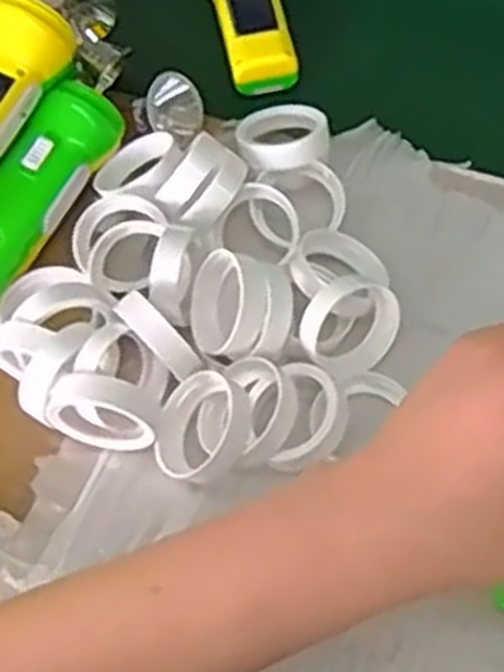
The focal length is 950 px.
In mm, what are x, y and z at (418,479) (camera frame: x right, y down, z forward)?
(53, 46, 299)

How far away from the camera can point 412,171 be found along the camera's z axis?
1.822ft

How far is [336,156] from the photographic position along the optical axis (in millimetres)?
567

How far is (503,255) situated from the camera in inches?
20.79

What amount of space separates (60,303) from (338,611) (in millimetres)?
234

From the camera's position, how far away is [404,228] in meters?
0.54

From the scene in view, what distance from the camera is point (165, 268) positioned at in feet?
1.60

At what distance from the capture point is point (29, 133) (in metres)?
0.54

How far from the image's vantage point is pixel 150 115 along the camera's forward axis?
57.1cm

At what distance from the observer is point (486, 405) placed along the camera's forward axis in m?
0.29

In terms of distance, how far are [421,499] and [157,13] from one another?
1.819 ft

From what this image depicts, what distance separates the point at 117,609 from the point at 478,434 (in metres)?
0.14

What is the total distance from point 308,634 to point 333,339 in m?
0.21

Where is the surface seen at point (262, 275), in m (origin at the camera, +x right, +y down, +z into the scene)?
(0.006, -0.031, 0.478)

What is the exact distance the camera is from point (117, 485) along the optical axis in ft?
1.57

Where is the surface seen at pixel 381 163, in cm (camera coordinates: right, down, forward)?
(7.8, -10.3, 55.9)

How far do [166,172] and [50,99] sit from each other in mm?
81
